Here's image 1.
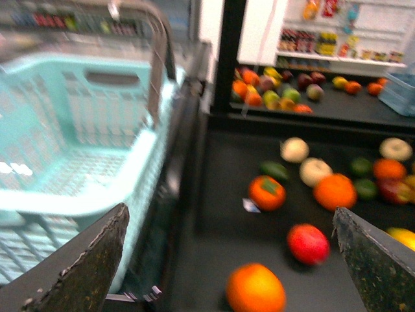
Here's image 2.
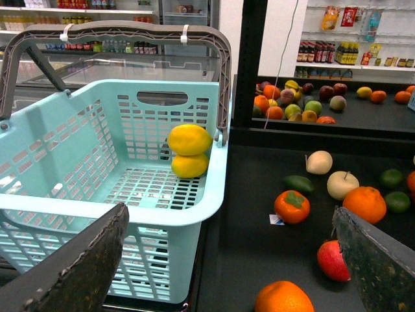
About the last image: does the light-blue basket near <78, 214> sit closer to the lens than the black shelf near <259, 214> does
Yes
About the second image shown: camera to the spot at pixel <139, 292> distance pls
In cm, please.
31.7 centimeters
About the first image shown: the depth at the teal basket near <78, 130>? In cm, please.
52.8 centimeters
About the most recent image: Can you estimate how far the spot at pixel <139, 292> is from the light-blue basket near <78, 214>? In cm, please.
17.4 centimeters
